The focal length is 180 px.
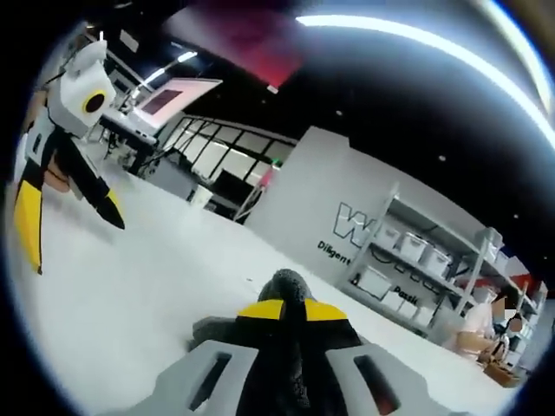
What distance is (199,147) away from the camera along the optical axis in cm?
491.1

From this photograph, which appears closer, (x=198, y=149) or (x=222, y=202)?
(x=222, y=202)

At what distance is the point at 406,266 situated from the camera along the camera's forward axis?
2.133 m

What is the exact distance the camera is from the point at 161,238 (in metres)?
0.257

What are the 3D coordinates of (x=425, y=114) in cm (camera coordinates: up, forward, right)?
(118.9, 145.4, 160.1)

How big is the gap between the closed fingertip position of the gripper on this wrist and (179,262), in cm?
20.7

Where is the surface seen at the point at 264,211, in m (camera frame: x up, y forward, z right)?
(0.067, 2.902, -0.374)

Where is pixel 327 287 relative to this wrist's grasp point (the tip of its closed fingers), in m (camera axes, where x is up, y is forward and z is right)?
(-0.266, 0.646, 0.163)

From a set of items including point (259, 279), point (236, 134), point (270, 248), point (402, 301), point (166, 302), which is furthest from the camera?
point (236, 134)

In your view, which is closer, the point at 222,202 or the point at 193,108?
the point at 222,202

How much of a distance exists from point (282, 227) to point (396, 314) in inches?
79.32

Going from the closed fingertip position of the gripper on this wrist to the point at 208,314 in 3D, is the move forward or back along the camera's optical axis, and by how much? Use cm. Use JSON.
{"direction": "forward", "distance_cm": 4.7}

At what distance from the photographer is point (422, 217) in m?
1.766

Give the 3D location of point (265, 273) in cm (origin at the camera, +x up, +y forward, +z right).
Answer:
(-14.9, 45.9, -5.9)

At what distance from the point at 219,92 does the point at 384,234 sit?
477.3 centimetres

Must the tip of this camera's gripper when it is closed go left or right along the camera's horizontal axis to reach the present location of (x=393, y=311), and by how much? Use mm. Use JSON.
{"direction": "right", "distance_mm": 1171}

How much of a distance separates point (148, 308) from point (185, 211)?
17.77 inches

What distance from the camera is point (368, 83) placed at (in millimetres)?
1620

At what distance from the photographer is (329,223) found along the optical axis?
2656mm

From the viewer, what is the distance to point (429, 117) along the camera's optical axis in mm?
1437

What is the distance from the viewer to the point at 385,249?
5.807 feet

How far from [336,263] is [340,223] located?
59.3cm

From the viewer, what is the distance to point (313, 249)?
263.8cm

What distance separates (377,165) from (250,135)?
3.223 metres

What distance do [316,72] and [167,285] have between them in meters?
2.717

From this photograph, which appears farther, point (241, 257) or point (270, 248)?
point (270, 248)

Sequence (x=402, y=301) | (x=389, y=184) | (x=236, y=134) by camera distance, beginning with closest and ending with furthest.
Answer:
1. (x=402, y=301)
2. (x=389, y=184)
3. (x=236, y=134)
